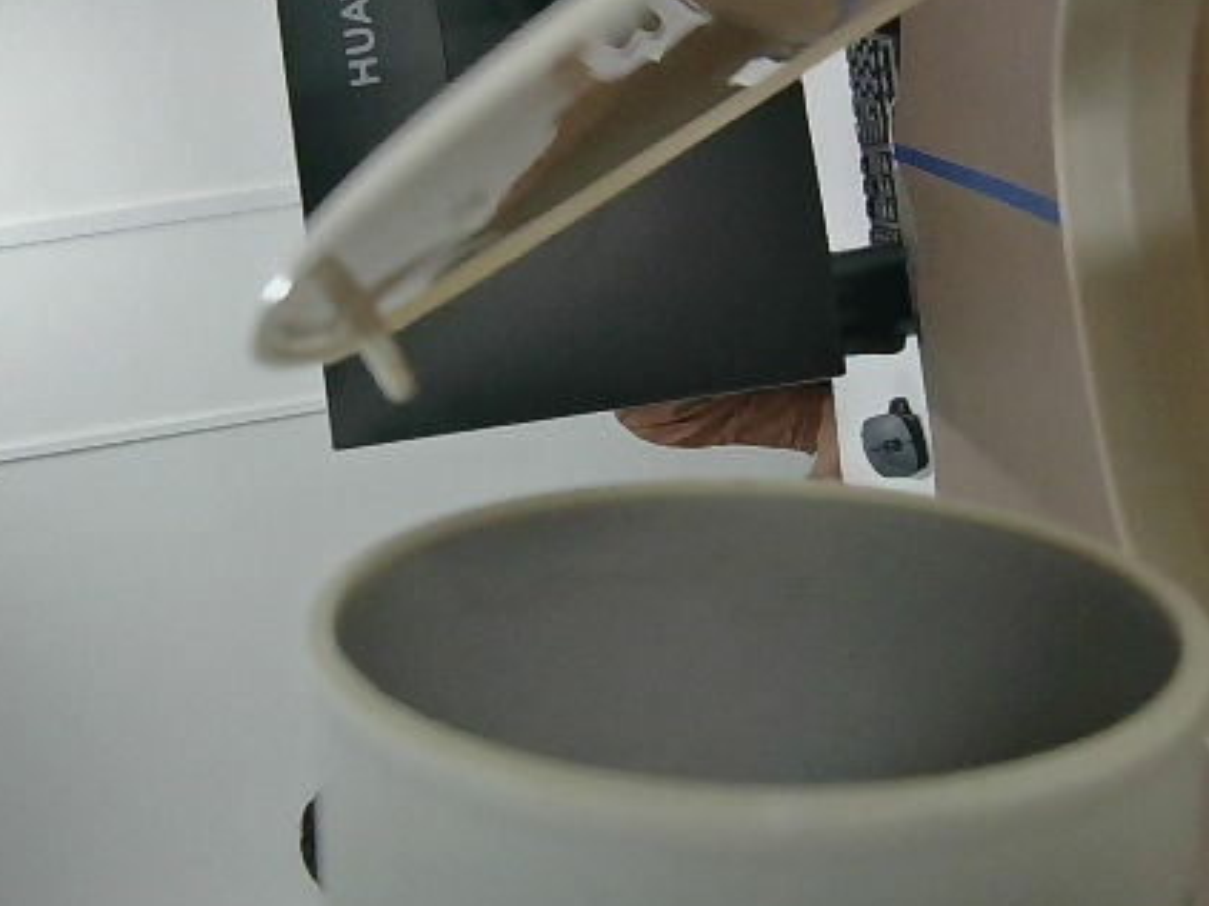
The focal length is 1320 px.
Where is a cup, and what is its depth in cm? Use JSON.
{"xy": [693, 761], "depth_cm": 15.5}
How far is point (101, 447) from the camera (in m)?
2.69
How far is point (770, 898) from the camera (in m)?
0.09
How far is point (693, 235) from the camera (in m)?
0.81
